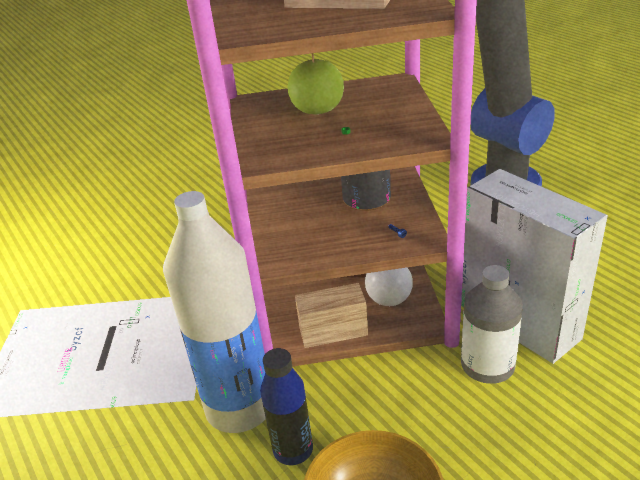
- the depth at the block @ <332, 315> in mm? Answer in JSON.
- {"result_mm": 871}
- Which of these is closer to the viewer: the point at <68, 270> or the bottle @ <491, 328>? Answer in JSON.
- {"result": "bottle @ <491, 328>"}
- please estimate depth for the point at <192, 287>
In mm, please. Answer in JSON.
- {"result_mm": 674}
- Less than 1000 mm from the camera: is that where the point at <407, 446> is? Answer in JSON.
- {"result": true}
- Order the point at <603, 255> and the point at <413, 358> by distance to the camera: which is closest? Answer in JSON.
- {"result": "point at <413, 358>"}
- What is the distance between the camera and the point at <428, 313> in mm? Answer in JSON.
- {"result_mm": 928}
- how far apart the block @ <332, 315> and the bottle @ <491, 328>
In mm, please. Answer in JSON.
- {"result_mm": 205}
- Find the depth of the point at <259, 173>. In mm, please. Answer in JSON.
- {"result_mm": 718}
